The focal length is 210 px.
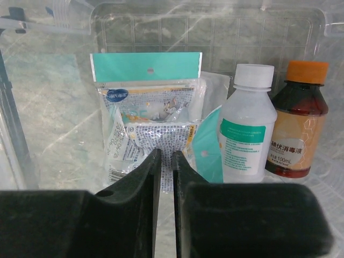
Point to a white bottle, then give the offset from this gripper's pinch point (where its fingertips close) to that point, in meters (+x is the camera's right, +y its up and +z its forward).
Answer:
(247, 129), offset (0.059, 0.015, 0.015)

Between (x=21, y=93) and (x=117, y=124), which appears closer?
(x=117, y=124)

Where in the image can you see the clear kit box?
(215, 26)

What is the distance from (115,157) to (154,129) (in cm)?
3.5

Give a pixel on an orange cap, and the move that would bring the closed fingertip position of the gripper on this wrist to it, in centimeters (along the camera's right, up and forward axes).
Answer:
(307, 72), offset (10.6, 6.0, 1.5)

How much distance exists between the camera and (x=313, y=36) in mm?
189

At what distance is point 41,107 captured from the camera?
186 mm

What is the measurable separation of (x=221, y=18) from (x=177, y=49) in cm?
4.4

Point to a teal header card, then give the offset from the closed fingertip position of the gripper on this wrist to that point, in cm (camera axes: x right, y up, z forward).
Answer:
(208, 151), offset (2.7, -0.1, 0.6)

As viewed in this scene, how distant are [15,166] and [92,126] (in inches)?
3.46

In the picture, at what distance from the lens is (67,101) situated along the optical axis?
0.612 feet

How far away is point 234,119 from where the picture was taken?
16.7cm

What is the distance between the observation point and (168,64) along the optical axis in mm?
156

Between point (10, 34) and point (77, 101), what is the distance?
0.07 metres

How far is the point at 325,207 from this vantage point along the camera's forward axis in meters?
0.27

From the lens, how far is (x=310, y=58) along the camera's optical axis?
19.6 centimetres

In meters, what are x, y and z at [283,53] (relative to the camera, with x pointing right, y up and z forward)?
(0.098, 0.068, 0.191)

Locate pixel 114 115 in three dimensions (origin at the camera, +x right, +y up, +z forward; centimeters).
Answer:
(-4.4, 0.8, 14.9)

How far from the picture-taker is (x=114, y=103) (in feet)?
0.52

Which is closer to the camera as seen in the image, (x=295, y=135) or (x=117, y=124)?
(x=117, y=124)

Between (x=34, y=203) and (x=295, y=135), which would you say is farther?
(x=295, y=135)
